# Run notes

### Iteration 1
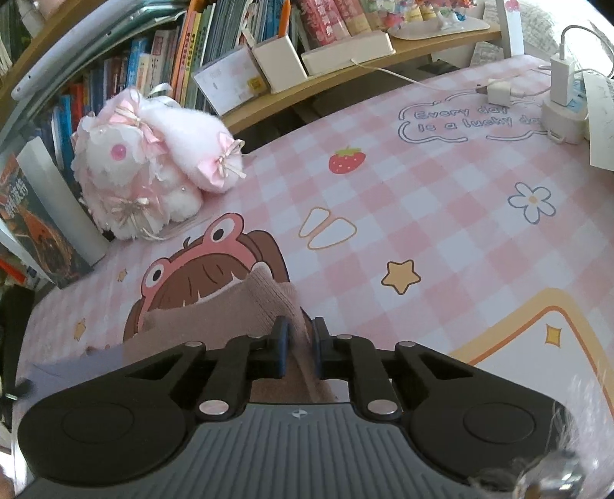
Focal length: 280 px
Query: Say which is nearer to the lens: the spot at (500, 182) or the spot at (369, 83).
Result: the spot at (500, 182)

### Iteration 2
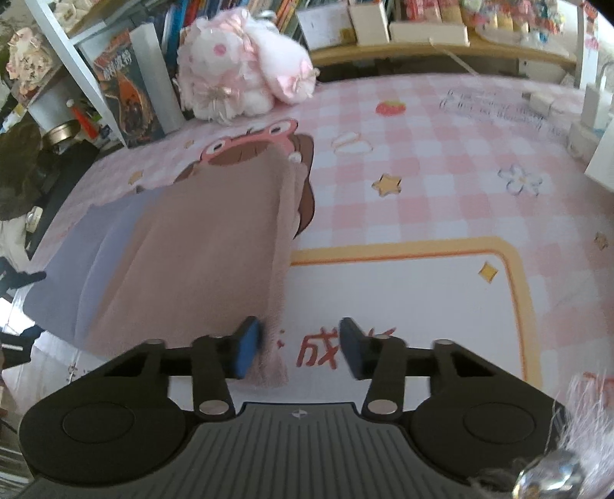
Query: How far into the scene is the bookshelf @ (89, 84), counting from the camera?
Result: 0.411 metres
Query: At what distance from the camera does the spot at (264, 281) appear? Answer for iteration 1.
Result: 0.176 metres
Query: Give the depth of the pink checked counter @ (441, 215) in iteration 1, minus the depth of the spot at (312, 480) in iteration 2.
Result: 0.156 metres

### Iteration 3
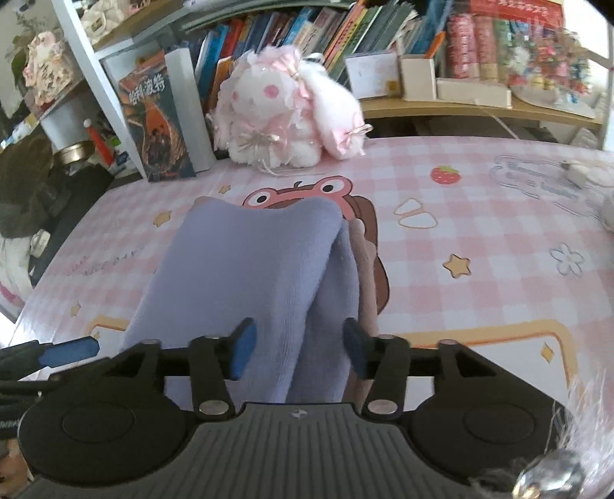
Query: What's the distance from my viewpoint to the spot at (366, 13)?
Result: 0.325 metres
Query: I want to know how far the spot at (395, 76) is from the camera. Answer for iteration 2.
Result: 0.349 metres
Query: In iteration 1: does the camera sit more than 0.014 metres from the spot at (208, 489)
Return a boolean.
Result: true
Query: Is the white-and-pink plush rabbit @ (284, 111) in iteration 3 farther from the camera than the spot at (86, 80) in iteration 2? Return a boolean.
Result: false
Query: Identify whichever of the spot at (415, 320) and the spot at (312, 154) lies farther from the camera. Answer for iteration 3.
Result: the spot at (312, 154)
